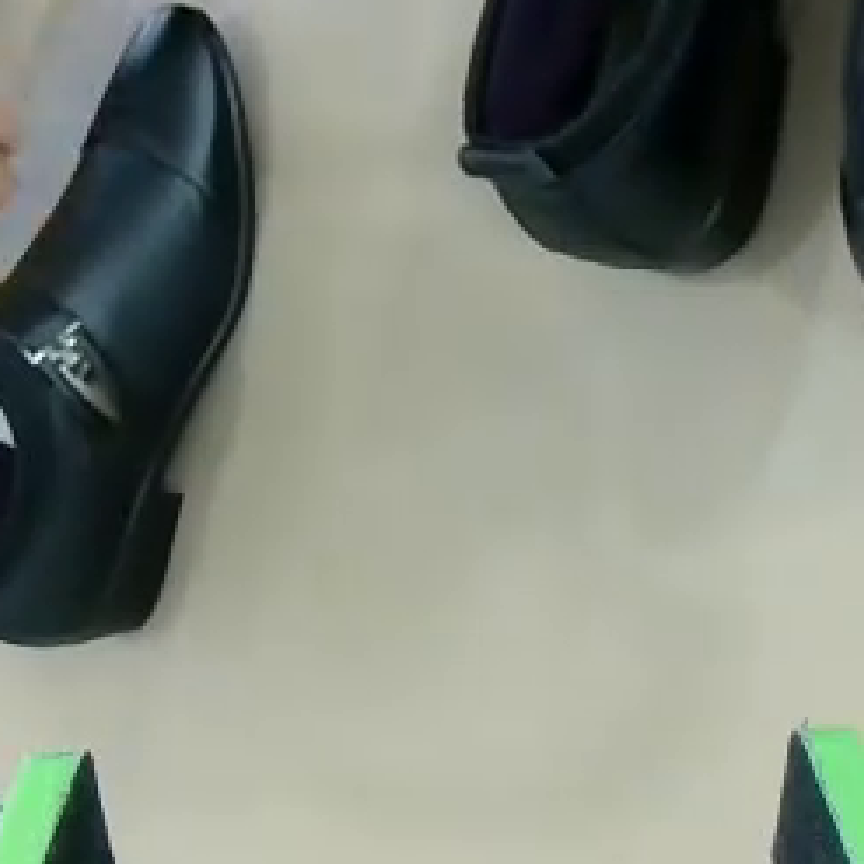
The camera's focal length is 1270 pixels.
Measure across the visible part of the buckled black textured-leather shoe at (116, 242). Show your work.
Real size ≈ 27.5 cm
Opposite edges: (2, 640), (184, 8)
Size in pixels = √((184 - 2)² + (640 - 8)²) = 658 px
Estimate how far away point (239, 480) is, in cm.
51.3
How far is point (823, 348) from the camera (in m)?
0.363
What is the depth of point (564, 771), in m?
0.407
